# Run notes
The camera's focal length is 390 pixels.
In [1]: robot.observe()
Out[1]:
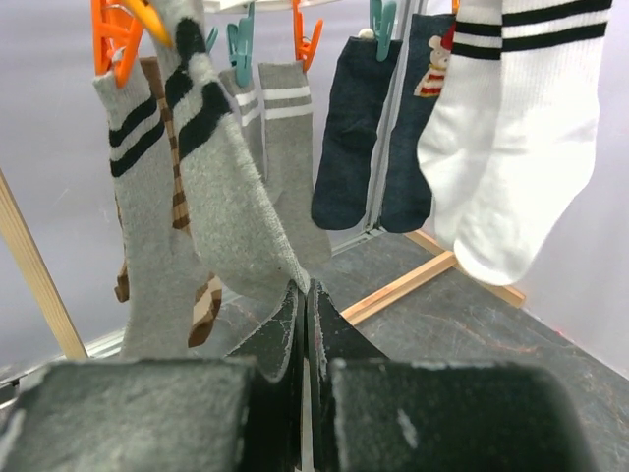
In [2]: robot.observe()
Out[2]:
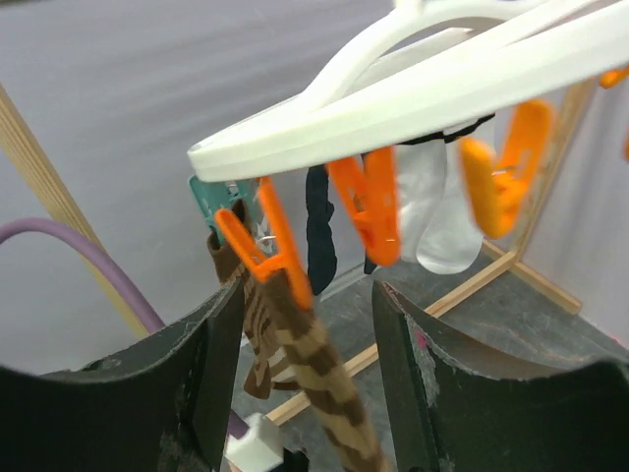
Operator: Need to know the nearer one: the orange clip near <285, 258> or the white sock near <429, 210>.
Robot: orange clip
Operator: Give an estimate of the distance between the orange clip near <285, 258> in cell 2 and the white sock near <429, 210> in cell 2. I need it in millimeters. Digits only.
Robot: 368
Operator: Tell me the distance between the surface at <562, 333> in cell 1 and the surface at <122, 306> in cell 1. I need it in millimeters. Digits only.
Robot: 685
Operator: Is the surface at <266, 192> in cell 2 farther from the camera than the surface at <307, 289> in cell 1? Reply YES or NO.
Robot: YES
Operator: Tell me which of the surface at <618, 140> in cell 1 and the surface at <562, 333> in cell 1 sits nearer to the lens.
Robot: surface at <618, 140> in cell 1
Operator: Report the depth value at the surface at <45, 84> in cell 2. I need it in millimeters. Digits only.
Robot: 381
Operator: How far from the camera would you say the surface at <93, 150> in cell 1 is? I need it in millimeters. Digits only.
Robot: 454
